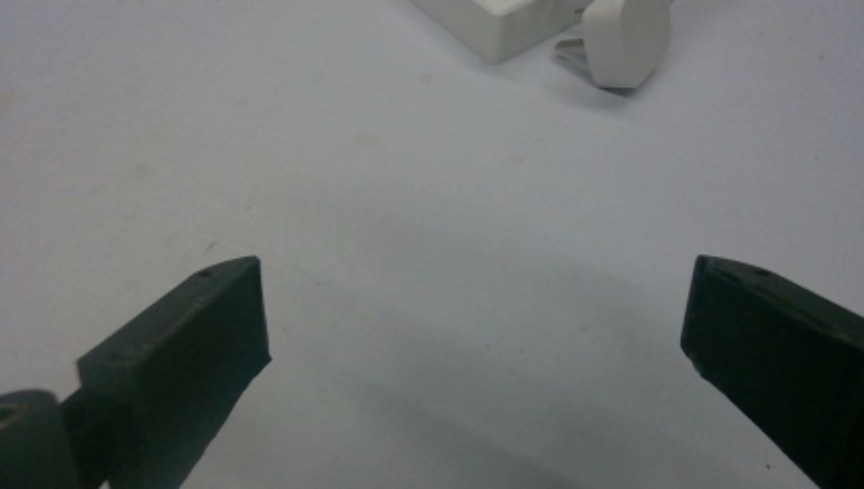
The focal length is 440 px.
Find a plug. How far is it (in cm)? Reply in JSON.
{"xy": [624, 31], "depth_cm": 16.2}
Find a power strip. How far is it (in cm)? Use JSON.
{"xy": [500, 23], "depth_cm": 18.1}
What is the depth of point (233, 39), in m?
0.214
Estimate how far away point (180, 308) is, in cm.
6.9
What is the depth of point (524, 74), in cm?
19.4
